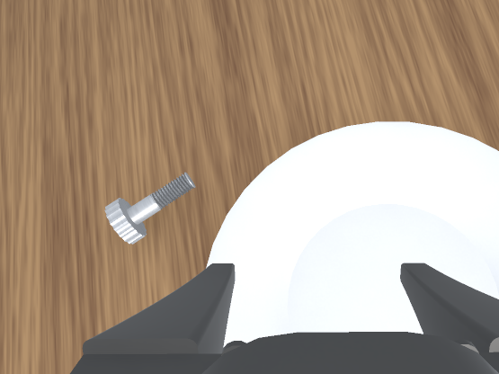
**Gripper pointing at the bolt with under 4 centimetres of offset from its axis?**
no

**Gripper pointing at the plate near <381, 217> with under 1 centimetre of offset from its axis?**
no

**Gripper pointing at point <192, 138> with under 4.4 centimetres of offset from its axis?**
no

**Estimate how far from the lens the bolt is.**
I'd estimate 17.3 centimetres.

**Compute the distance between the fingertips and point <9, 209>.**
The gap is 15.4 centimetres.

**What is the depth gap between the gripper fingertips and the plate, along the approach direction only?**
4.9 centimetres ahead.

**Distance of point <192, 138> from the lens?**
Estimated at 19.5 centimetres.

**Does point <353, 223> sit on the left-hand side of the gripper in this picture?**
no

